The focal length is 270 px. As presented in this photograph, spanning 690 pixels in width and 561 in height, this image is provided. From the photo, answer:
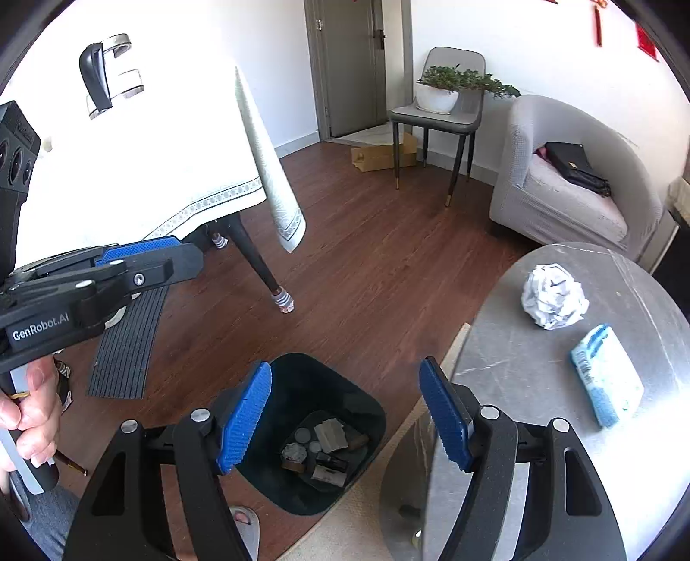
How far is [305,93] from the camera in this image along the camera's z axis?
5.459ft

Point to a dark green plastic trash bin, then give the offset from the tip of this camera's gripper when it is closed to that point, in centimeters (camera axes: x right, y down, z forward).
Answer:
(308, 432), offset (-8.8, 30.8, 44.8)

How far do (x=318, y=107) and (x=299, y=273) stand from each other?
169.8 centimetres

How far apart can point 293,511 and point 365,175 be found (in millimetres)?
1575

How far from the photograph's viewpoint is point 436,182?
1380 millimetres

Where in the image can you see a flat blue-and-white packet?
(608, 376)

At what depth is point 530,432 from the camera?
0.063 m

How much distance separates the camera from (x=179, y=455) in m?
0.050

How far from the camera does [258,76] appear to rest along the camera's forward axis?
4.300 ft

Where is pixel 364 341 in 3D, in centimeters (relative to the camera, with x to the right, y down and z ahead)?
(5.7, 14.8, 75.9)

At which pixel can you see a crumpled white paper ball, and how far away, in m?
(553, 296), 0.143 m

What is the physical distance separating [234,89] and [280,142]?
1.689 meters

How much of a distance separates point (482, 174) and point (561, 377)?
1.613 m

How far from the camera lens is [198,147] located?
13.61 inches

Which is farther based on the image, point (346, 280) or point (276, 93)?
point (276, 93)

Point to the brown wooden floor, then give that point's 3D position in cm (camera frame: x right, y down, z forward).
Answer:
(380, 268), at (12.9, -8.2, 95.1)

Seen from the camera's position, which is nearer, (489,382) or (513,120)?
(489,382)

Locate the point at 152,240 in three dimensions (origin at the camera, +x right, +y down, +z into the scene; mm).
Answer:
(-120, -32, 132)

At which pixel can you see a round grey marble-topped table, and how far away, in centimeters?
(539, 376), 13.7 centimeters

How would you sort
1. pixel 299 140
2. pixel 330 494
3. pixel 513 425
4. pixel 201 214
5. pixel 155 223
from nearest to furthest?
pixel 513 425
pixel 155 223
pixel 201 214
pixel 330 494
pixel 299 140

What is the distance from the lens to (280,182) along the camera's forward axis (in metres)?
0.481

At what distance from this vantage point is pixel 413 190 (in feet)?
4.351
